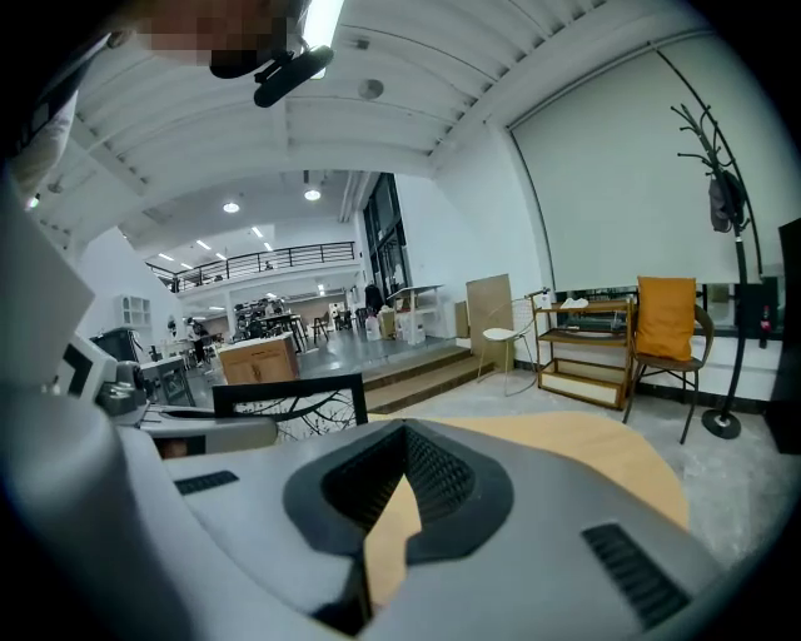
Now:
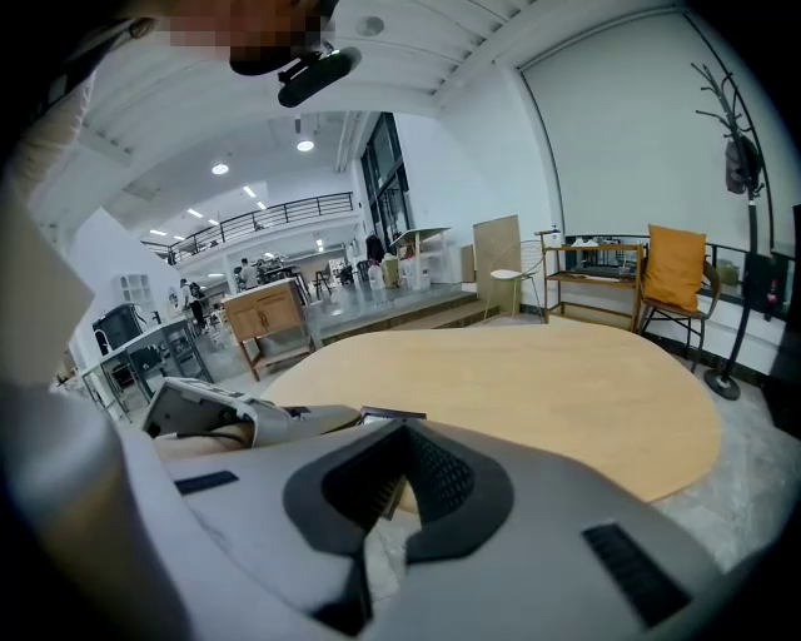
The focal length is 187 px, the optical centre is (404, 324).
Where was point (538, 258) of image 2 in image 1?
[529, 318]
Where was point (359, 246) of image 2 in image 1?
[359, 293]
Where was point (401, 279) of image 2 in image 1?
[396, 332]
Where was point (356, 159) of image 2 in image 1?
[358, 211]
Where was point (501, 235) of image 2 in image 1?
[493, 294]
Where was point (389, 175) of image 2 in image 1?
[389, 229]
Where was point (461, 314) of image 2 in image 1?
[454, 373]
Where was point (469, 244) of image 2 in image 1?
[463, 301]
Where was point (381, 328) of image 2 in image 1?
[374, 387]
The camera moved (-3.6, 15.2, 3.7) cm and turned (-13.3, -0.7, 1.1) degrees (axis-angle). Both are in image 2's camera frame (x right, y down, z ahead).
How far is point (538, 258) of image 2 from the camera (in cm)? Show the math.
In image 1: (529, 318)
Lens distortion: too large to triangulate
Depth ≈ 149.8 cm
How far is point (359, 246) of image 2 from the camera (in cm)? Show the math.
In image 1: (359, 293)
Lens distortion: small
Without the rotation = (359, 293) rotated by (13.3, 0.7, -1.1) degrees = (357, 247)
Parallax in x = 357 - 359 = -2 px, too small to triangulate
Depth ≈ 576.7 cm
